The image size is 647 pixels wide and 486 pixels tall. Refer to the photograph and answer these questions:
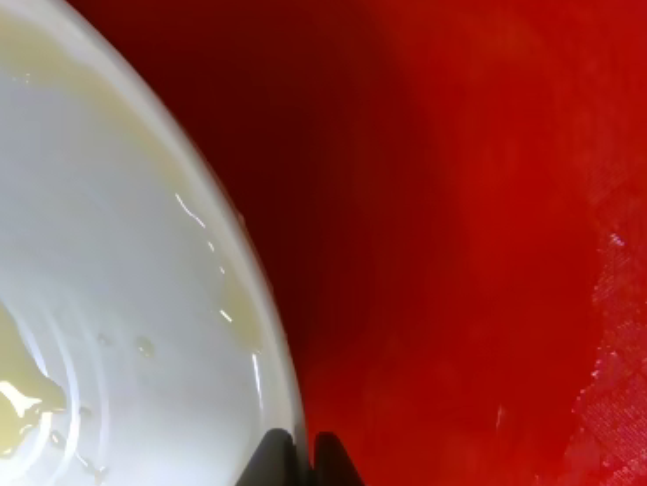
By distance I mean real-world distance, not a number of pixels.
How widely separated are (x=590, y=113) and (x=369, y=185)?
35mm

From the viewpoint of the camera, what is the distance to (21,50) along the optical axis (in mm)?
98

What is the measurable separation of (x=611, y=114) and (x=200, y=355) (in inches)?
3.18

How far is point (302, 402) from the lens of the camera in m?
0.110

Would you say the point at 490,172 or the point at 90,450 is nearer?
the point at 490,172

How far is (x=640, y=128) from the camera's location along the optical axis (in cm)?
8.6

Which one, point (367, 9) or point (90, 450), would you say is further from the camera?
point (90, 450)

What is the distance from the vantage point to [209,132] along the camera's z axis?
101 mm

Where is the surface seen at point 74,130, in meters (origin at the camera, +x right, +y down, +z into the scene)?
(-0.045, -0.020, 0.100)

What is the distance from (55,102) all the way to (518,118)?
0.259ft

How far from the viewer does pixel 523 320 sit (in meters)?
0.097

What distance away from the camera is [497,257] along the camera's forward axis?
9.5 cm

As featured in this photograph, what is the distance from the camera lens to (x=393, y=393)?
105 millimetres

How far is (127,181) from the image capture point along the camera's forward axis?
0.332 feet

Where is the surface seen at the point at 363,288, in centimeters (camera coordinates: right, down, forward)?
(0.7, 0.8, 10.2)

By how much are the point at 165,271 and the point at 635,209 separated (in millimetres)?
79

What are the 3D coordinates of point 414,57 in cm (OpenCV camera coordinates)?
(1.4, -2.9, 9.0)

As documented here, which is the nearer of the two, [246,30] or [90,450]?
[246,30]

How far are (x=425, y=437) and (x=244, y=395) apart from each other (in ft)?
0.114

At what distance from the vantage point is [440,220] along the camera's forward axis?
9.6 centimetres

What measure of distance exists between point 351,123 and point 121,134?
0.132 ft
